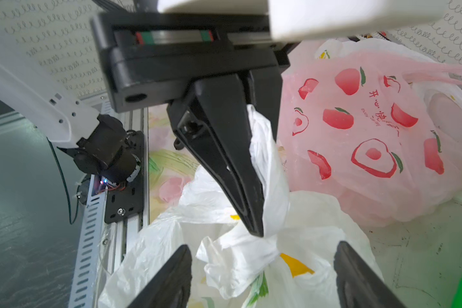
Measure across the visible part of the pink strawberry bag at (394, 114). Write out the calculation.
Actual size ≈ 32.0 cm
Endpoints: (382, 51), (415, 217)
Size in the image = √((415 − 382)² + (217 − 51)²) = 169 px
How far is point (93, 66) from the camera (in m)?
0.60
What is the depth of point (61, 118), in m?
0.32
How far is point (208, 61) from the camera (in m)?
0.09
